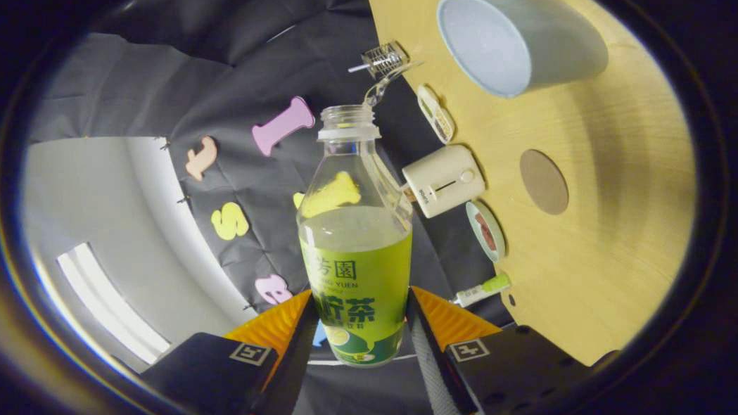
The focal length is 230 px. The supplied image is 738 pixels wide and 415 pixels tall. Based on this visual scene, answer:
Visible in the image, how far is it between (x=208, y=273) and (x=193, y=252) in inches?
7.90

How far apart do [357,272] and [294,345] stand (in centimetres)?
5.0

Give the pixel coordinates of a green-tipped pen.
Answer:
(482, 290)

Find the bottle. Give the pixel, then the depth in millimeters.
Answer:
(357, 246), 96 millimeters

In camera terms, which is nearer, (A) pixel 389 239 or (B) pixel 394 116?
(A) pixel 389 239

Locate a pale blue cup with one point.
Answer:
(519, 41)

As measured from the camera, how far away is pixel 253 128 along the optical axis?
815 mm

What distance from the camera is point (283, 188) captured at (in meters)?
0.86

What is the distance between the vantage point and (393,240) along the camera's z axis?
4.02 inches

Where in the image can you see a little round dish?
[487,231]

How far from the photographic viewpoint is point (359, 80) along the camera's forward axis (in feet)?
2.26

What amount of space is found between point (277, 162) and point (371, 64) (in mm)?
569

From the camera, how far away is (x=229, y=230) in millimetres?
940

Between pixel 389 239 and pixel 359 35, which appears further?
pixel 359 35

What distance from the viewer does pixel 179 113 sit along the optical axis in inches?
30.60

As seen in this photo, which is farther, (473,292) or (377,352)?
(473,292)

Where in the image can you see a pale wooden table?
(617, 232)

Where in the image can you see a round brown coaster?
(544, 181)

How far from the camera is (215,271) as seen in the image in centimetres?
119.8

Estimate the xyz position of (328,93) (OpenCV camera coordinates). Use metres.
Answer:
(-0.149, -0.478, 0.727)

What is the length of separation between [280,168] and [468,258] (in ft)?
2.79

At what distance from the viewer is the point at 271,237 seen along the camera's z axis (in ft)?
2.99

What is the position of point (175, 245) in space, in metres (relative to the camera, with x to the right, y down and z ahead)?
(-1.347, 0.341, 1.122)
